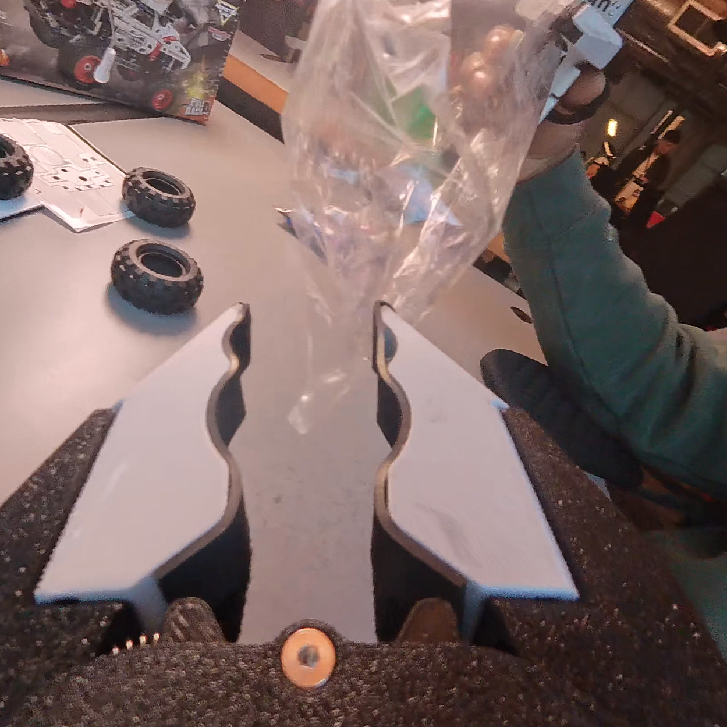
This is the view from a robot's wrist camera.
**Question:** Point <426, 126> and point <719, 582>: how much farther off is the second one? (in millimetres) Just the number.
**Answer:** 166

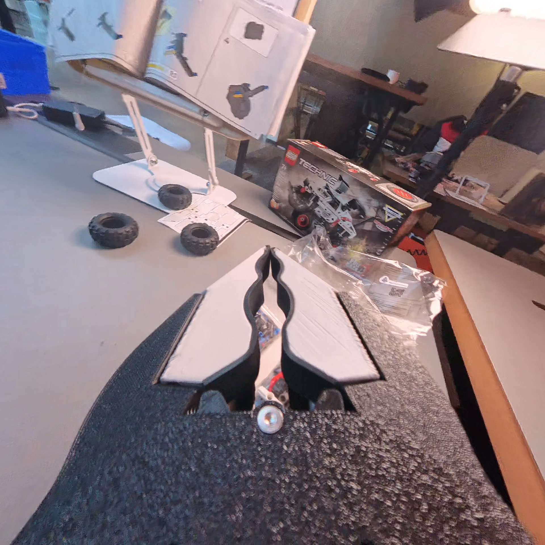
**Question:** Point <229, 305> and point <224, 235>: how much farther off is the second one? (in millimetres) Just the number.
**Answer:** 300

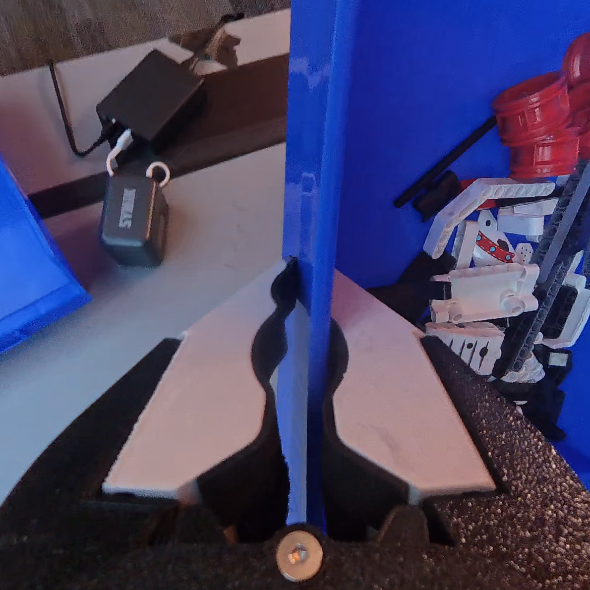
**Question:** Point <512, 82> and point <232, 216>: how much farther off is the second one? (in millimetres) Just the number.
**Answer:** 261

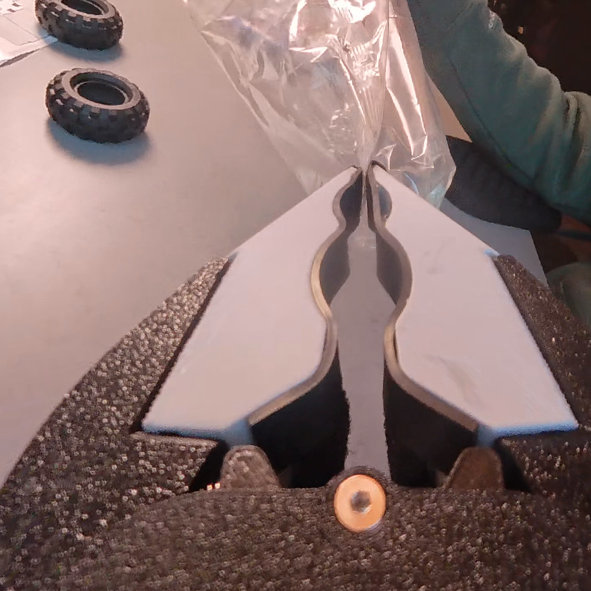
**Question:** Point <296, 419> and point <497, 53>: how much farther off is the second one? (in millimetres) Just the number.
**Answer:** 313

